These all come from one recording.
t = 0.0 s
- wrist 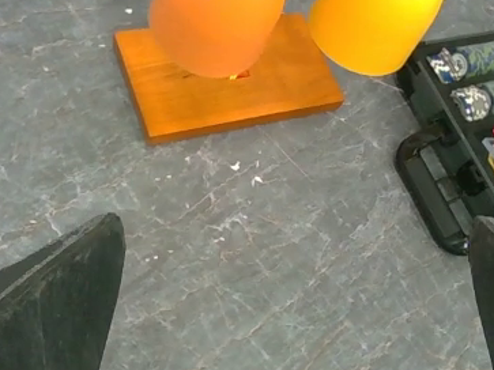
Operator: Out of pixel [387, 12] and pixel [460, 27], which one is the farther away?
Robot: pixel [460, 27]
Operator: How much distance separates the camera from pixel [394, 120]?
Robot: approximately 26 inches
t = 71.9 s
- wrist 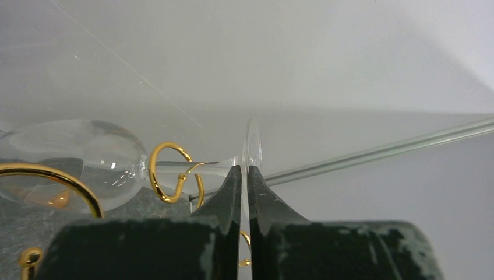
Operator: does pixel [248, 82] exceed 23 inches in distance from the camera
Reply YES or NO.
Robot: NO
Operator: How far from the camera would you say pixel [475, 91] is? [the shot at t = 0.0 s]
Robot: approximately 24 inches
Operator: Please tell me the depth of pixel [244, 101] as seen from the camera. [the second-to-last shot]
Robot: approximately 23 inches
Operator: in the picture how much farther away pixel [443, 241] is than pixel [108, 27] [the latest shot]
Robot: approximately 12 inches
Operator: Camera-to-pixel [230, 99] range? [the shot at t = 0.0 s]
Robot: approximately 23 inches
